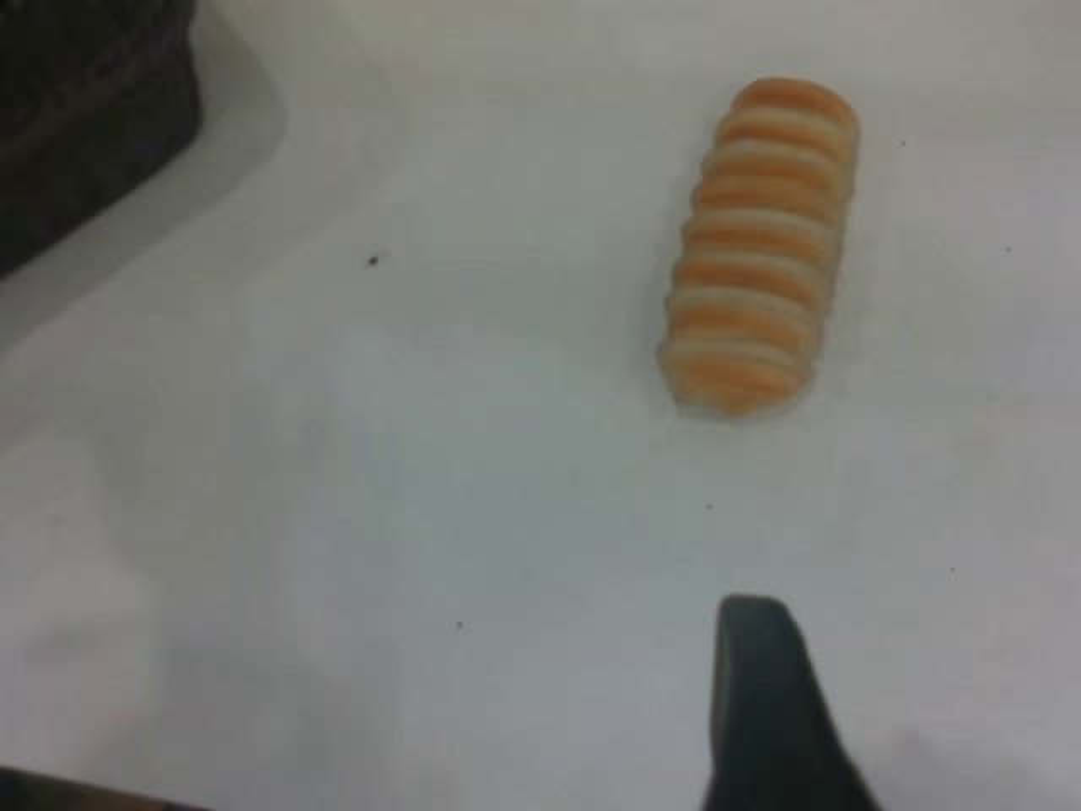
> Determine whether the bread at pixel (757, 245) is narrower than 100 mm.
Yes.
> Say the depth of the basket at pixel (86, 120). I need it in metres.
I'd say 0.444 m.
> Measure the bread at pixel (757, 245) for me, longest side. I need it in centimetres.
14.5 cm or so.
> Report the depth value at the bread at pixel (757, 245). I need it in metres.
It's 0.406 m away.
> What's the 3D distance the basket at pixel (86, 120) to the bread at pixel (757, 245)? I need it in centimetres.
About 28.8 cm.
